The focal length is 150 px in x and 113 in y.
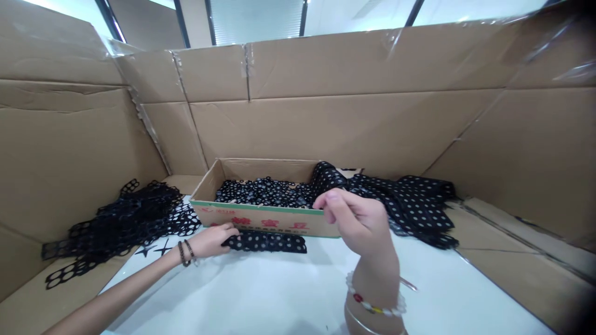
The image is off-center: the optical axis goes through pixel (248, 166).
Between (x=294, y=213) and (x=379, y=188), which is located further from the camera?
(x=379, y=188)

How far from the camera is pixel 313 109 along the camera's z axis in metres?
0.493

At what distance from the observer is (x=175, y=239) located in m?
0.435

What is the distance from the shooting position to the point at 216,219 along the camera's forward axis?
16.51 inches

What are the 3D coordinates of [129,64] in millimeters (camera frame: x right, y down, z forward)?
(-367, -418, 452)

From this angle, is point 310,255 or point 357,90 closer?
point 310,255

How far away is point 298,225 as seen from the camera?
0.376 meters

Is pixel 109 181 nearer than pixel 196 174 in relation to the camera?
Yes

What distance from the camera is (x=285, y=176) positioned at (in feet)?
2.048

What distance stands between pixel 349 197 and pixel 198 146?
0.603m

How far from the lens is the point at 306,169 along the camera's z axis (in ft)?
1.909

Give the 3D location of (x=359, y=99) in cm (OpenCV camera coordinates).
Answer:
(35.6, -28.7, 47.1)

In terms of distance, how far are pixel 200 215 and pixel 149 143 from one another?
1.520ft

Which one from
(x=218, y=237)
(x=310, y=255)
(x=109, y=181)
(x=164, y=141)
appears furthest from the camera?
(x=164, y=141)

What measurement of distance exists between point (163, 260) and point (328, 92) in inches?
27.81

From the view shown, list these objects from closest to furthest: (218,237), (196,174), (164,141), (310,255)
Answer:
(218,237), (310,255), (164,141), (196,174)

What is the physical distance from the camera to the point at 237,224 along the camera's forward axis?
42.1cm

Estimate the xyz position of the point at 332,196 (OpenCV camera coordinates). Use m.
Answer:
(0.097, 0.046, 0.168)

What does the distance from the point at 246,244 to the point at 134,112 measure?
2.178 ft

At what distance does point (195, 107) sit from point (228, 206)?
0.469m

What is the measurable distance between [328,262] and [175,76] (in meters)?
0.822

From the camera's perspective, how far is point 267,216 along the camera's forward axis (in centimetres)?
37.0

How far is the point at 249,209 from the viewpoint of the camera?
1.161ft
